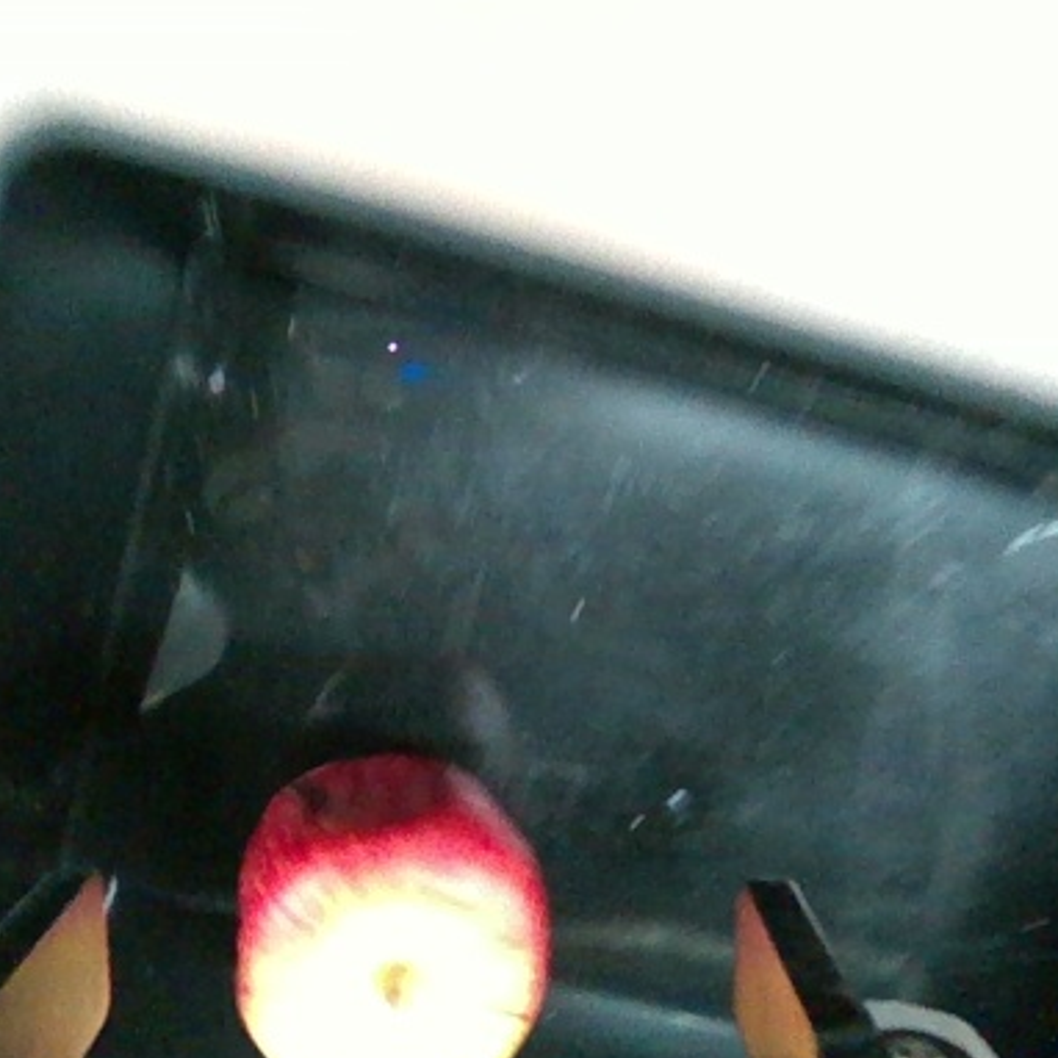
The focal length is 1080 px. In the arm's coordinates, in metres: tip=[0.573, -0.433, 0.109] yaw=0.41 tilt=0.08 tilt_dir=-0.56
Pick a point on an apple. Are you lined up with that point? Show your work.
Apple: pixel (391, 929)
Where the gripper would land: (428, 713)
Gap right in the image ≈ -0.007 m
Gap up in the image ≈ -0.029 m
Image right, in the arm's axes = (cos(yaw), sin(yaw)) = (cos(0.41), sin(0.41)) = (0.917, 0.399)
Image up, in the arm's axes = (-sin(yaw), cos(yaw)) = (-0.399, 0.917)
Move = gap right × image right + gap up × image up = -0.007 × (0.917, 0.399) + (-0.029) × (-0.399, 0.917) = (0.005, -0.029) m
Target = tip + move = (0.573, -0.433) + (0.005, -0.029) = (0.578, -0.462) m
Distance to move = √(0.005² + (-0.029)²) = 0.029 m
Lined up (within 0.02 m)? 0.029 ≥ 0.02, so no
